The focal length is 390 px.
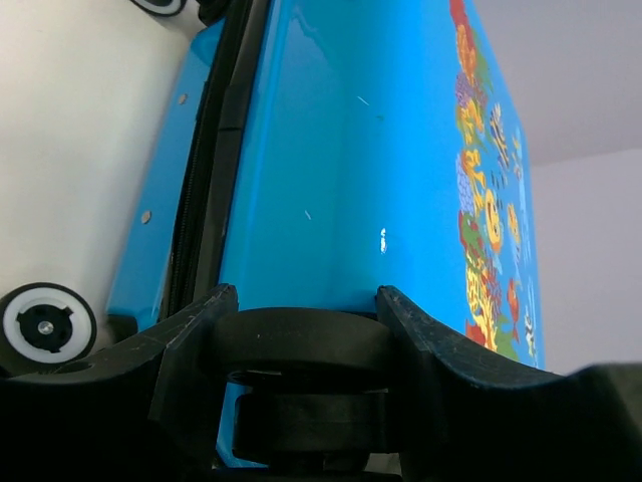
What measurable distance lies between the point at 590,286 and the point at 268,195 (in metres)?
0.84

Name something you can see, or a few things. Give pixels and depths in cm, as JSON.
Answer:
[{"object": "black wheel", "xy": [302, 346], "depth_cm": 9.7}, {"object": "white hub", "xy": [44, 322], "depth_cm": 24.8}]

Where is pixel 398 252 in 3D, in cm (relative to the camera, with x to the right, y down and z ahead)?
(3.3, 0.3, 17.4)

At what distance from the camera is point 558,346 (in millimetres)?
797

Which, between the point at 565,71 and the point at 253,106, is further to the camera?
the point at 565,71

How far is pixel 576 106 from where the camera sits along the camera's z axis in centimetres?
72.3

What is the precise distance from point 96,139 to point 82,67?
54 mm

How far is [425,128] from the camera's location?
21.5 cm

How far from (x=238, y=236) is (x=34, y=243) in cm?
17.6

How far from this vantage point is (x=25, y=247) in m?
0.26

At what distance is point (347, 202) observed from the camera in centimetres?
17.9

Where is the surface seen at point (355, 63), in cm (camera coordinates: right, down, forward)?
(1.7, -9.7, 20.6)

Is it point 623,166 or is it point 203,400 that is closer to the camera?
point 203,400

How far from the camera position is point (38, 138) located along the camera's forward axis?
0.27 meters

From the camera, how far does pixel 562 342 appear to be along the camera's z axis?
2.603 feet

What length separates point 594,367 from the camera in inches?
1.37

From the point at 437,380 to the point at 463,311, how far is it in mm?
160

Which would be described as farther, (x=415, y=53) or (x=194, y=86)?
(x=194, y=86)
